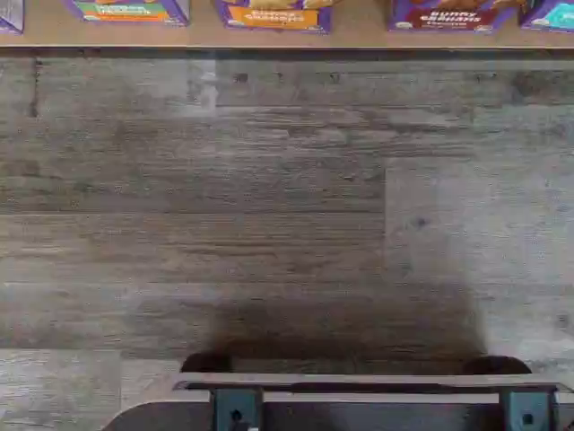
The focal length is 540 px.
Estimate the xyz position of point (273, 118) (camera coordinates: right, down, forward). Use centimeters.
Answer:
(-3.0, -15.6, 79.3)

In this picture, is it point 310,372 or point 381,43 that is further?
point 310,372

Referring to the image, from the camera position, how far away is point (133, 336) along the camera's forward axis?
0.80 meters

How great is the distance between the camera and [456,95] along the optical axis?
2.578ft

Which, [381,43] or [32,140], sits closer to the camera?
[381,43]

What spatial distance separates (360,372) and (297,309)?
130mm

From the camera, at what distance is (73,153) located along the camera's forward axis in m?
0.80

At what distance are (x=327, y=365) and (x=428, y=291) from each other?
0.18 meters

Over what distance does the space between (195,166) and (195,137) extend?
4.2 centimetres

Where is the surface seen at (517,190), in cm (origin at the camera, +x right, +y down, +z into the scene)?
(32.2, -4.9, 78.4)

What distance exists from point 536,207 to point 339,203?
283mm

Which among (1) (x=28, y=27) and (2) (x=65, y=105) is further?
(2) (x=65, y=105)

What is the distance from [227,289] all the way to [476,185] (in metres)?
0.39

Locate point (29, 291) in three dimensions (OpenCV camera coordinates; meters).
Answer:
(-0.392, 0.097, 0.803)

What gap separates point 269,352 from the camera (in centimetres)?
79.6

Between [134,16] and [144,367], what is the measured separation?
0.49 metres

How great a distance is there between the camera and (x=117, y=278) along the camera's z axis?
31.51 inches

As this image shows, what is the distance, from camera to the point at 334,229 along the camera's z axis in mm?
791

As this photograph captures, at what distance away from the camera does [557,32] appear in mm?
719

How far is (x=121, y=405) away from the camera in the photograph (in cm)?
80.1

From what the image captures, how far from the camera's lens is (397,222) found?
2.587 feet
